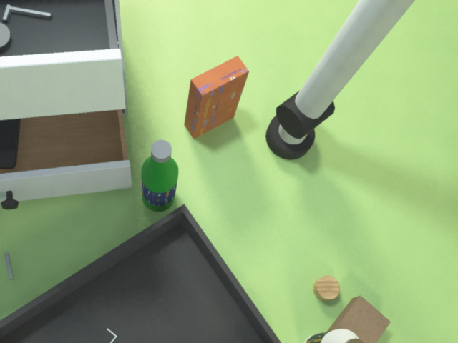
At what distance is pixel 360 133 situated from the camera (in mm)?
1111

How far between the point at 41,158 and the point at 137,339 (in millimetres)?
365

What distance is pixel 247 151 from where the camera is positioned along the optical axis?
106.3cm

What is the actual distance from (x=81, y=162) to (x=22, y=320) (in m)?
0.292

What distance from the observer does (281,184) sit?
104.9cm

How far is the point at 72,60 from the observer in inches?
21.10

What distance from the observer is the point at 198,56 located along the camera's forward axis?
1.120 meters

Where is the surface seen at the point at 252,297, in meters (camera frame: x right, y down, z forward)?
(0.041, 0.224, 0.967)

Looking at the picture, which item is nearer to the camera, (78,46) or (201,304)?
(78,46)

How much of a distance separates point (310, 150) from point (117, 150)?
0.375 metres

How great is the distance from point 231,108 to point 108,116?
0.772 feet

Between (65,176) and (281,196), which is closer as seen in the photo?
(65,176)

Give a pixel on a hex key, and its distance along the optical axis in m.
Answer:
(24, 12), 0.667 m

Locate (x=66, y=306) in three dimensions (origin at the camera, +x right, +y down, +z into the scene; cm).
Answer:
(-27.3, 22.7, 91.6)

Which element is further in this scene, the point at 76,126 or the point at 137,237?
the point at 76,126

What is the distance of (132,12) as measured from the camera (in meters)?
1.134

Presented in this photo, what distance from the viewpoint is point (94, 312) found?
3.013ft

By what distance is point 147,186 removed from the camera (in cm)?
88.0
